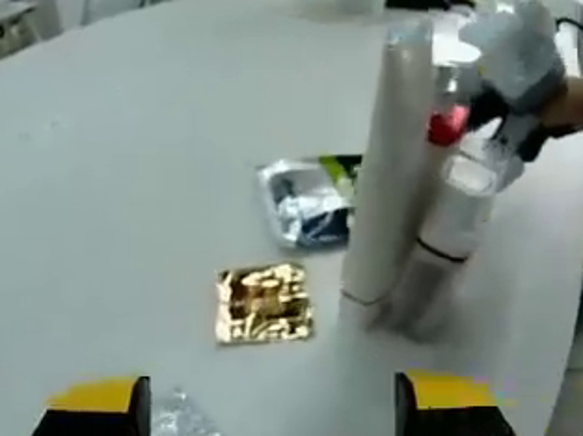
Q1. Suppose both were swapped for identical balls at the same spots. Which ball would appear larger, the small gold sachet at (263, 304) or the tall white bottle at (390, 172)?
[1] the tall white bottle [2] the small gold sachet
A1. 1

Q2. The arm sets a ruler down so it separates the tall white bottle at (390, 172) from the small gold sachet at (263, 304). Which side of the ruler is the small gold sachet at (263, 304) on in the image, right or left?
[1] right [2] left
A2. 2

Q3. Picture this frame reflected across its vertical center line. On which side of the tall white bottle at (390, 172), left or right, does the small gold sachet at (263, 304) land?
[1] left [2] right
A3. 2

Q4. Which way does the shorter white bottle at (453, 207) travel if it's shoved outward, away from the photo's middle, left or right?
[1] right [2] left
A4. 1

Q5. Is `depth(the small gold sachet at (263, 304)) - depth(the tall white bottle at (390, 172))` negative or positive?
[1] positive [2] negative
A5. 1

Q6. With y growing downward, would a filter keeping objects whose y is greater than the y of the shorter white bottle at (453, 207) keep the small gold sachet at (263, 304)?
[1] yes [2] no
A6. 1

